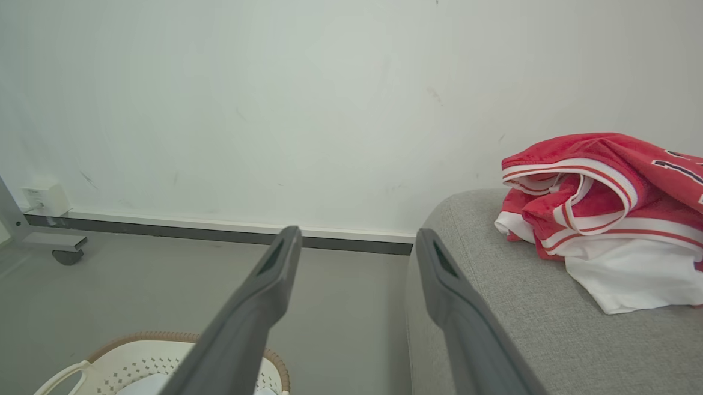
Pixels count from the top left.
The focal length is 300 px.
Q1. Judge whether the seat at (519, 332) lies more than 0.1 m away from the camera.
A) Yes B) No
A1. A)

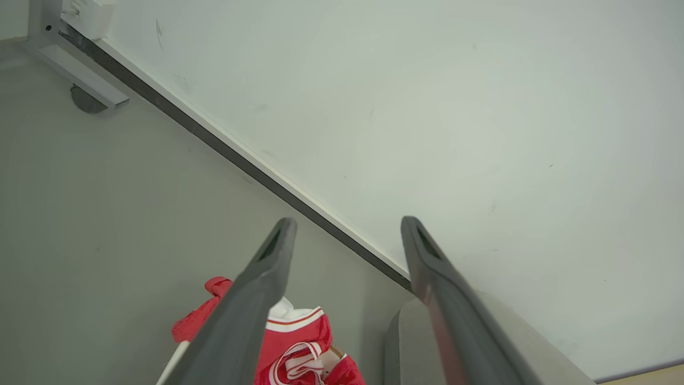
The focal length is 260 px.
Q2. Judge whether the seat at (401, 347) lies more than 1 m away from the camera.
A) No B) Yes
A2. A)

